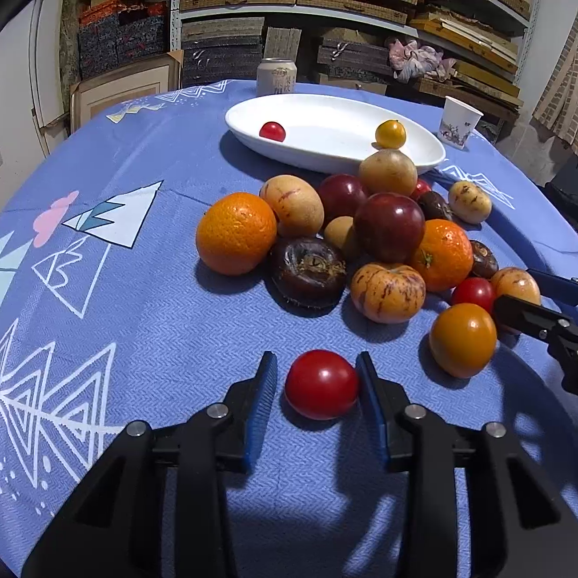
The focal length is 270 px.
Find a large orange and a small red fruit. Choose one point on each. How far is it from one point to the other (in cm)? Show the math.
Large orange: at (236, 231), depth ≈ 13.0 cm
Small red fruit: at (323, 382), depth ≈ 10.0 cm
Gap in the image plane ≈ 7.7 cm
Depth gap = 13.0 - 10.0 = 3.0 cm
Distance = √(gap in the image plane² + depth gap²) = √(7.7² + 3.0²) = 8.3 cm
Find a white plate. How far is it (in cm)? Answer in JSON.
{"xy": [330, 131], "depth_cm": 30.5}
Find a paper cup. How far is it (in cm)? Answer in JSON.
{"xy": [458, 121], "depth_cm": 34.1}
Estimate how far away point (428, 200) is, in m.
0.179
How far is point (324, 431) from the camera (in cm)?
11.2
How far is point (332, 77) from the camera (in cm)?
102.3
